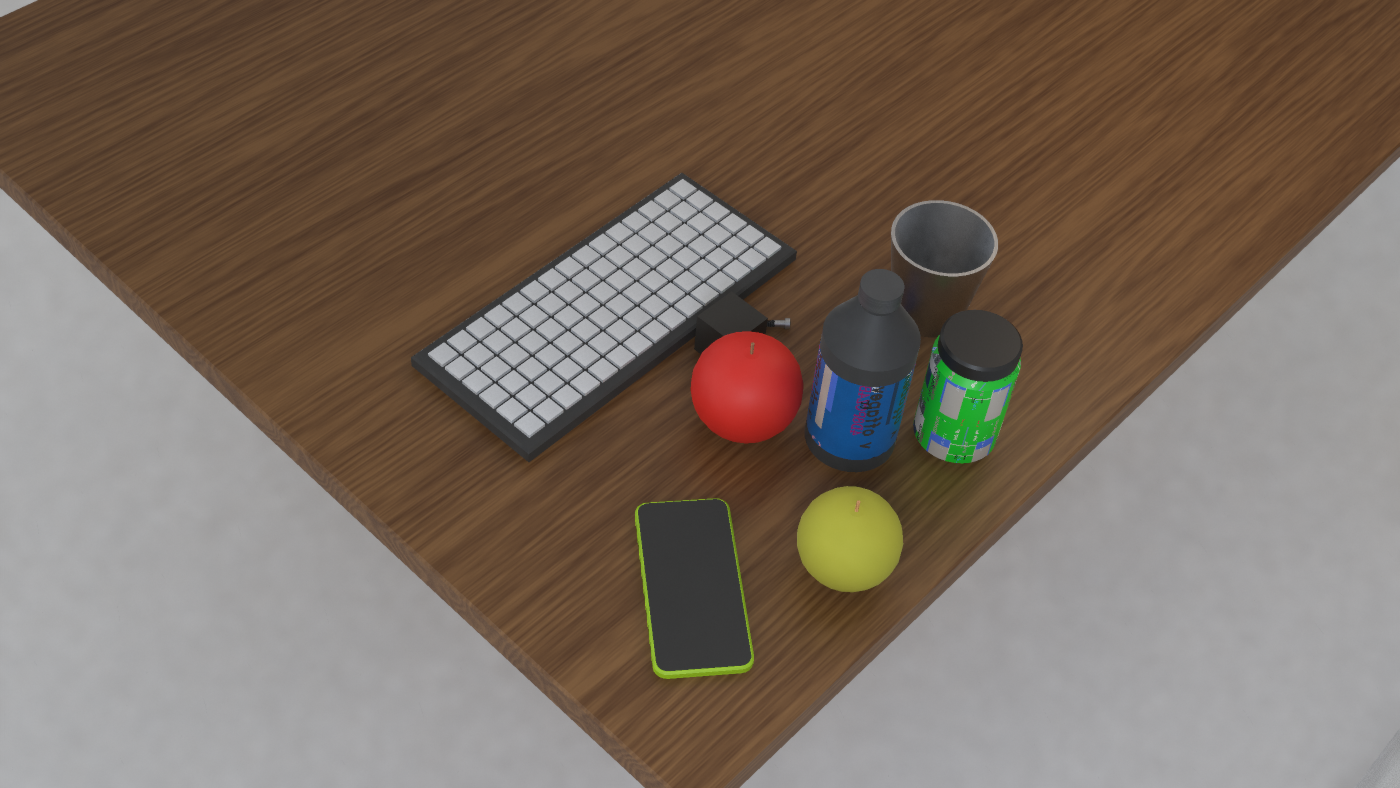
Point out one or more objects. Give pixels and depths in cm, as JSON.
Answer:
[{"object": "phone", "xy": [693, 589], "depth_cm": 112.1}, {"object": "jar", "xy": [968, 386], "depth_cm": 114.5}]

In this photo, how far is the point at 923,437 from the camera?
3.971 feet

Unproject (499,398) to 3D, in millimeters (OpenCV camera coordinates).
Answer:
(-149, 3, 1207)

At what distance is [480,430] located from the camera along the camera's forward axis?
1.208m

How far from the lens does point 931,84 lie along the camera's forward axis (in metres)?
1.501

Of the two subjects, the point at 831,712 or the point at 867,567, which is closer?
the point at 867,567

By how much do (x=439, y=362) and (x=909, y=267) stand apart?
0.364 m

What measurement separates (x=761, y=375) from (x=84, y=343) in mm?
1208

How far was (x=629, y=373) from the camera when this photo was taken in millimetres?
1235

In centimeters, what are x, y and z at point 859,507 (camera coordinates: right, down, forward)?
(10.8, 7.7, 110.1)

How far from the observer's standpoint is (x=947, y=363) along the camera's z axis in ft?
3.761

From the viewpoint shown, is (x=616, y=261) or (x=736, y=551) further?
(x=616, y=261)

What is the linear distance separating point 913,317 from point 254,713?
884 millimetres

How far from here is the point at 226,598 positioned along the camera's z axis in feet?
5.983

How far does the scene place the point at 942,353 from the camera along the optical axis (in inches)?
45.23

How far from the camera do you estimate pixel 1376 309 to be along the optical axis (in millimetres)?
2233

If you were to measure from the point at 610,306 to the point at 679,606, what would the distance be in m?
0.275

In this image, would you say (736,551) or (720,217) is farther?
(720,217)
